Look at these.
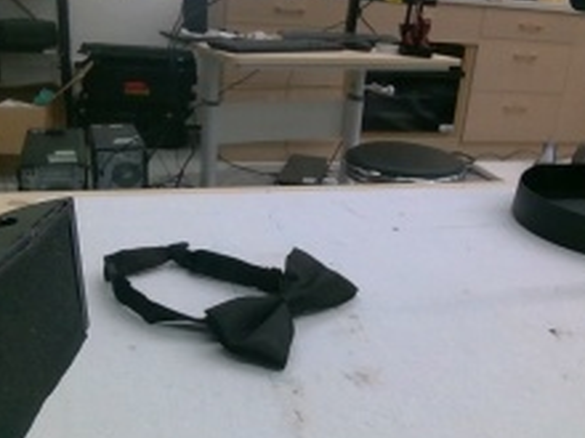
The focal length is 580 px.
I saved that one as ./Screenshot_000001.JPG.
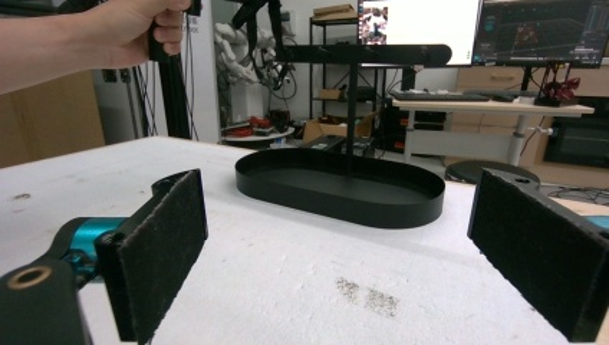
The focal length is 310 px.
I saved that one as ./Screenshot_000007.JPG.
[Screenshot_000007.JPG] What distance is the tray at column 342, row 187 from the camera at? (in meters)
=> 0.45
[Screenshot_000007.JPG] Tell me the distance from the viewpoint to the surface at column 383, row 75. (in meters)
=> 3.09
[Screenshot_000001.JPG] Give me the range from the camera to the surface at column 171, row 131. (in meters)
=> 2.82
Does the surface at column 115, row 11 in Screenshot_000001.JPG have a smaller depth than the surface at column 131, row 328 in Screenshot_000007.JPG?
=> no
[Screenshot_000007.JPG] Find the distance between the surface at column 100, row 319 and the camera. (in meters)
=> 0.22
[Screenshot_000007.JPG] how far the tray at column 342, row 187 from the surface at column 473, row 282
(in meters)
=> 0.22
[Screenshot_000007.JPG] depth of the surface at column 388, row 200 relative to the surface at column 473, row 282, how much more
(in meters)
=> 0.15
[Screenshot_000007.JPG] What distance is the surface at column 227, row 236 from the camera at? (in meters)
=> 0.33
